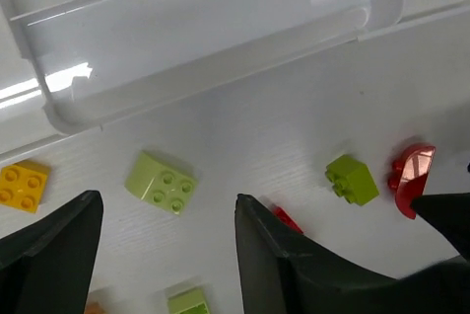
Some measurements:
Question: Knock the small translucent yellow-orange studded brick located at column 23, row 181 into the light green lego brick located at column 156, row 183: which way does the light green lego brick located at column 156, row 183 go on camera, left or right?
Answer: Right.

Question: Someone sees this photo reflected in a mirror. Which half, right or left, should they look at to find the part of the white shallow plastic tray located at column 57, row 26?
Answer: Right.

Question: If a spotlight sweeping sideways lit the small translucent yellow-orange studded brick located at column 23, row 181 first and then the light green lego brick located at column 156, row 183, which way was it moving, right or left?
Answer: Right.

